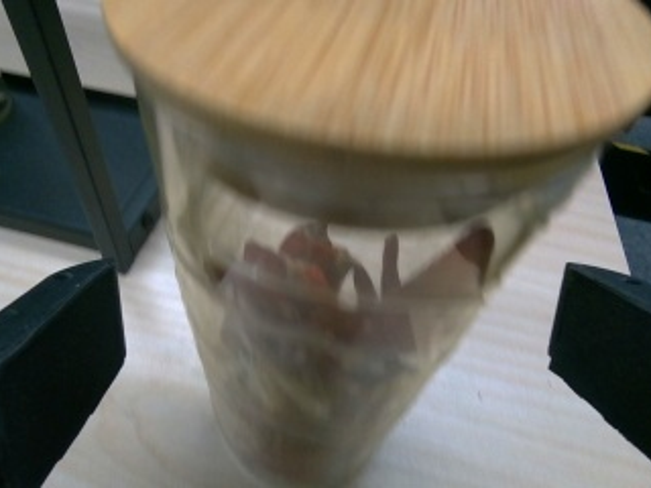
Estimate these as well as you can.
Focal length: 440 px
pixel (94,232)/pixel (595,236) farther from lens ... pixel (595,236)
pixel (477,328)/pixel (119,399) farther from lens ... pixel (477,328)
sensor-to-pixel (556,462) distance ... 17.6 cm
